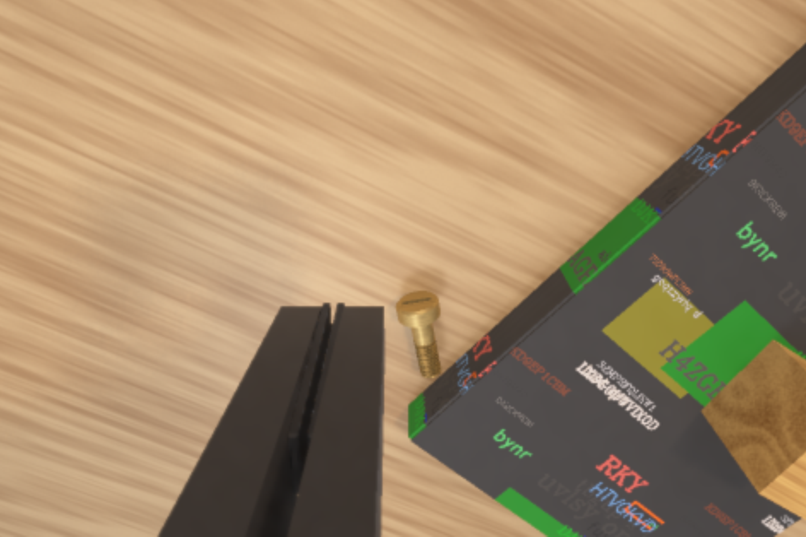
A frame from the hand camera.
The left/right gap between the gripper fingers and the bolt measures 0.7 inches right.
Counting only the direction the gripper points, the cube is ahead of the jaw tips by 1.7 inches.
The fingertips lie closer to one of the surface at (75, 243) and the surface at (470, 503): the surface at (75, 243).
